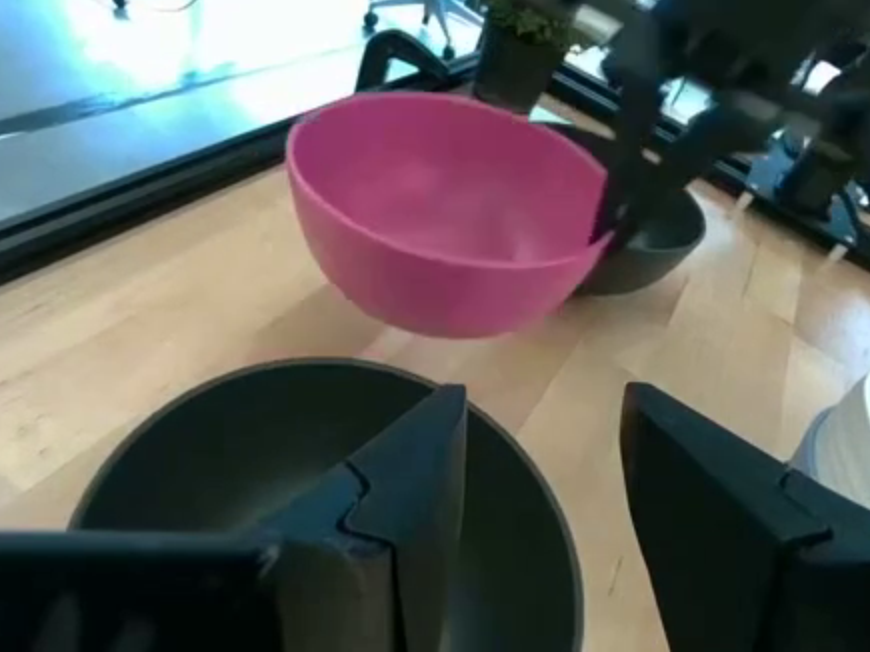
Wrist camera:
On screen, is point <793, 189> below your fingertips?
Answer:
No.
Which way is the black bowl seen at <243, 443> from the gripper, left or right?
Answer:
For the black bowl seen at <243, 443>, it's left.
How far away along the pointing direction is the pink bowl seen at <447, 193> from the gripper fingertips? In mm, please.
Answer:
Looks like 253 mm.
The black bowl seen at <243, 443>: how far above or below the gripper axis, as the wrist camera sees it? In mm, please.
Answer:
Just 74 mm down.
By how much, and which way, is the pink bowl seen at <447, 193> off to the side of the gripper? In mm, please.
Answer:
My estimate is 32 mm left.
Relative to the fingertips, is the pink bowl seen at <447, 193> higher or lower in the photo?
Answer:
The pink bowl seen at <447, 193> is higher in the photo.
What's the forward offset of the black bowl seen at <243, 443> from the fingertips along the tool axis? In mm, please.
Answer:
106 mm along the approach axis.
